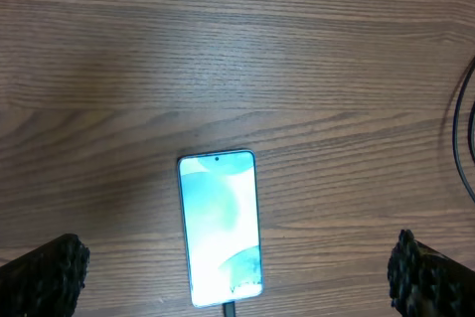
How far is the phone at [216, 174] beyond where the jaws currently end, along the gripper axis? Give it in millimeters.
Answer: Approx. 192 millimetres.
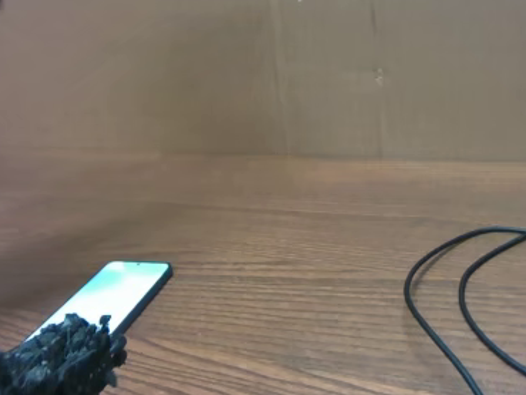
How far is the phone at [117, 294] beyond where the jaws currently end, along the gripper axis? Give it in millimeters.
Answer: Approx. 262 millimetres.
